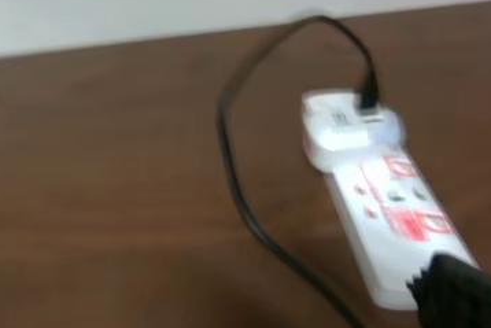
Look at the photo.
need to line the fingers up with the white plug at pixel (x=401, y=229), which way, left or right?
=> right
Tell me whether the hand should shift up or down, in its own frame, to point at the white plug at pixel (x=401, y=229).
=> down
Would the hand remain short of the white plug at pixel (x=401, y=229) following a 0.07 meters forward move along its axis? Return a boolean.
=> true
